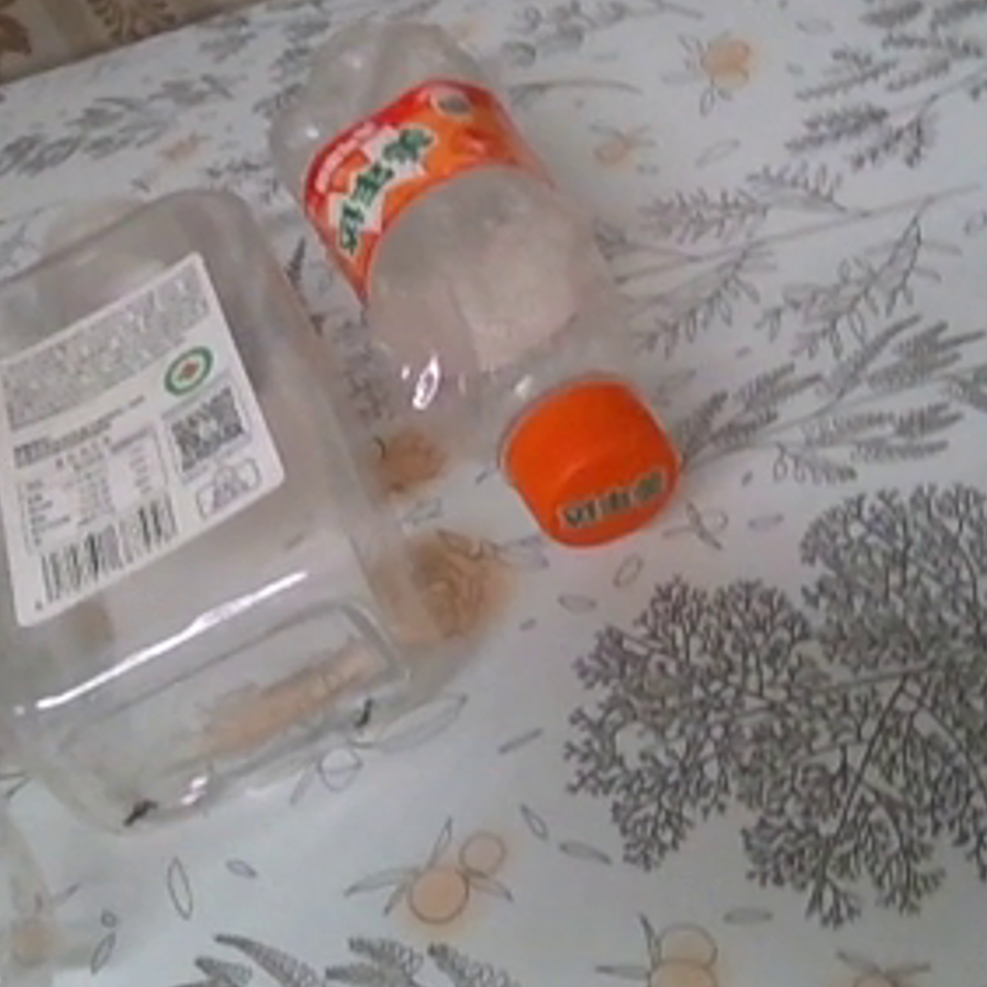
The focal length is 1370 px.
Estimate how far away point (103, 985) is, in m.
0.269
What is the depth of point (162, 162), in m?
0.452
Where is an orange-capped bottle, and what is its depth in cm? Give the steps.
Location: (477, 278)
Endpoints: (376, 342), (588, 227)
Apparent size = √((588 - 376)² + (342 - 227)²) = 241 px
Real size ≈ 5.1 cm
Depth = focal length × real size / apparent size = 1370 × 5.1 / 241 = 29.0 cm
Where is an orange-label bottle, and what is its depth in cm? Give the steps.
Location: (439, 131)
Endpoints: (324, 233), (505, 108)
Apparent size = √((505 - 324)² + (233 - 108)²) = 220 px
Real size ≈ 5.1 cm
Depth = focal length × real size / apparent size = 1370 × 5.1 / 220 = 31.8 cm
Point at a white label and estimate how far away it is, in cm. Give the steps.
Location: (127, 421)
Endpoints: (2, 500), (243, 371)
Apparent size = √((243 - 2)² + (500 - 371)²) = 273 px
Real size ≈ 5.8 cm
Depth = focal length × real size / apparent size = 1370 × 5.8 / 273 = 29.1 cm
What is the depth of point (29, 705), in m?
0.253
